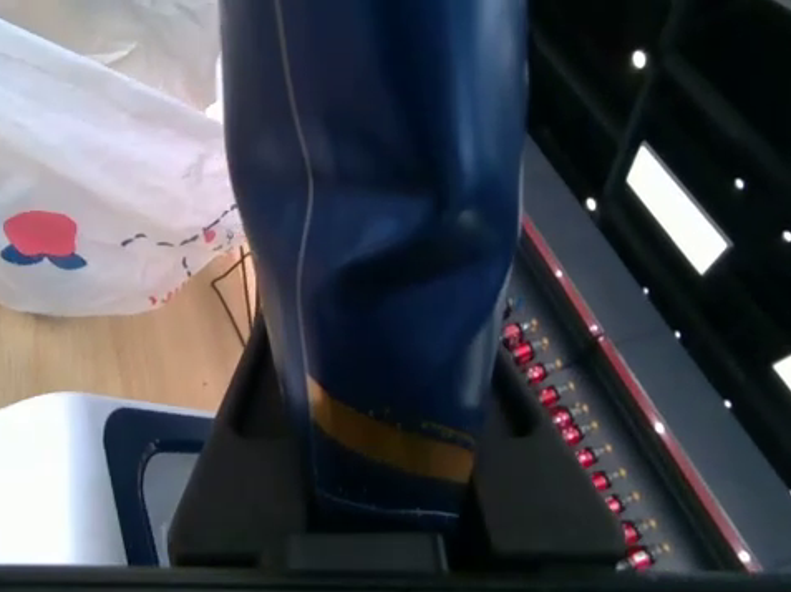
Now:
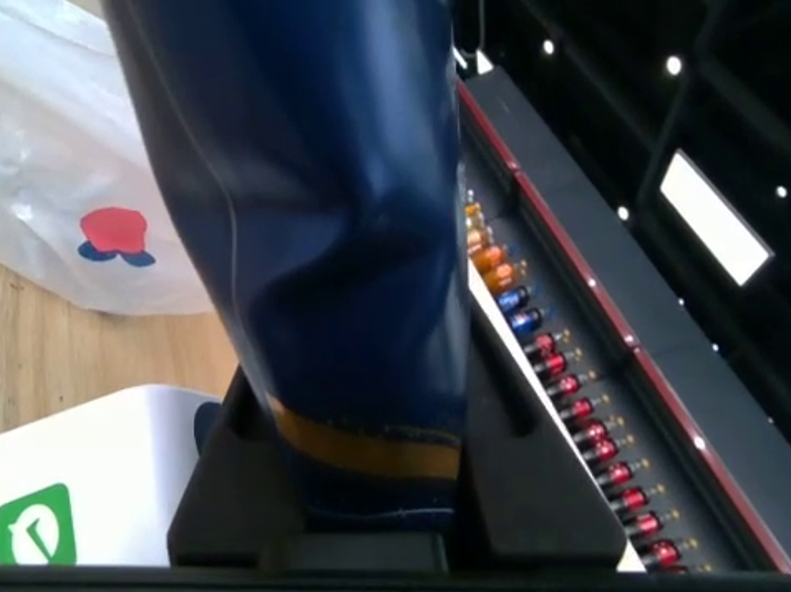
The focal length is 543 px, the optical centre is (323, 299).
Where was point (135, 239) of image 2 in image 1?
[64, 242]
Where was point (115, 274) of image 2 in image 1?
[43, 277]
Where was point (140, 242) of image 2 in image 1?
[70, 245]
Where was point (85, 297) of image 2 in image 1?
[16, 300]
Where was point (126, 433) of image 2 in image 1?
[31, 442]
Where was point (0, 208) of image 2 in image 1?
out of view
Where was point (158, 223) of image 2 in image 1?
[92, 225]
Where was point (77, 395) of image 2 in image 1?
[4, 399]
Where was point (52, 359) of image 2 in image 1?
out of view
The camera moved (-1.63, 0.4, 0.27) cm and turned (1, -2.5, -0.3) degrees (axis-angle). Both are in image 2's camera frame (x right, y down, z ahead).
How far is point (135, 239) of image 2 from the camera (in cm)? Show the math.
Same point in image 1: (64, 242)
Lens distortion: small
Without the rotation = (64, 242) rotated by (-1, 2.5, 0.3) degrees = (93, 251)
Parallax in x = 93 - 135 = -42 px
Pixels from centre = 93 - 323 = -230 px
Depth = (focal length * move right - pixels from centre * move ahead) / parallax = (543 * (-1.63) - (-230) * 0.27) / (-42) = (-885.09 - (-62.1)) / (-42) = -822.99 / (-42) = 19.6 cm
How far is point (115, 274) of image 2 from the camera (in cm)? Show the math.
Same point in image 1: (43, 277)
Lens distortion: small
Without the rotation = (43, 277) rotated by (-1, 2.5, 0.3) degrees = (73, 285)
Parallax in x = 73 - 115 = -42 px
Pixels from centre = 73 - 323 = -250 px
Depth = (focal length * move right - pixels from centre * move ahead) / parallax = (543 * (-1.63) - (-250) * 0.27) / (-42) = (-885.09 - (-67.5)) / (-42) = -817.59 / (-42) = 19.5 cm
